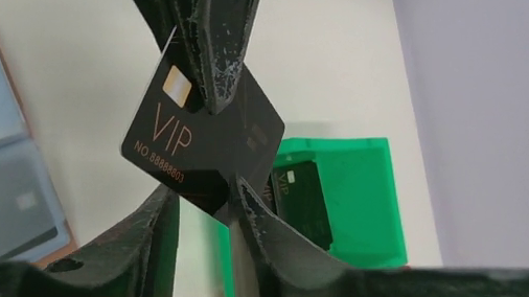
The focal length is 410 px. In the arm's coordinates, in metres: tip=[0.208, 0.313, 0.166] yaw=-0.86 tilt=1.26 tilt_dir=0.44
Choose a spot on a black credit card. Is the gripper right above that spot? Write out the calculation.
Black credit card: pixel (191, 150)
Going straight down, the gripper lands at: (203, 187)
Offset right in the picture ≈ -0.020 m
Offset up in the picture ≈ 0.008 m
Picture right, in the arm's axes = (cos(yaw), sin(yaw)) = (cos(-0.86), sin(-0.86)) = (0.652, -0.758)
Picture up, in the arm's axes = (-sin(yaw), cos(yaw)) = (0.758, 0.652)
Move = offset right × picture right + offset up × picture up = -0.020 × (0.652, -0.758) + 0.008 × (0.758, 0.652) = (-0.007, 0.020) m
Target = tip + move = (0.208, 0.313) + (-0.007, 0.020) = (0.201, 0.333) m
Distance to move = √((-0.007)² + 0.020²) = 0.021 m
Lined up (within 0.02 m)? 0.021 ≥ 0.02, so no
